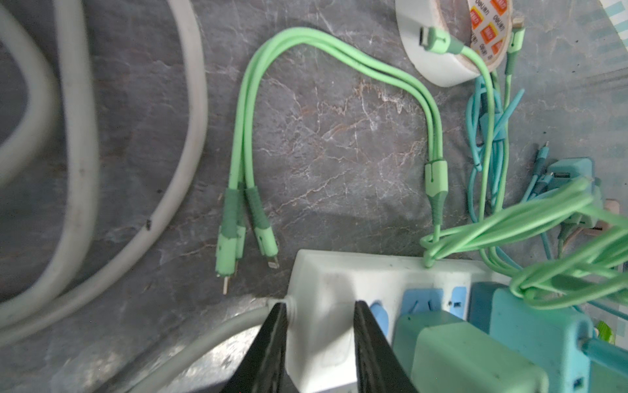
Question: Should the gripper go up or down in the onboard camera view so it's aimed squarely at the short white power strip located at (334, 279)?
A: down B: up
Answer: B: up

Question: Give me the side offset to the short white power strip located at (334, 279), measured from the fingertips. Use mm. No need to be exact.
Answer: right: 7 mm

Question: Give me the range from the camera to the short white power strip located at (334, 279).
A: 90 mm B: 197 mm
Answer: A: 90 mm

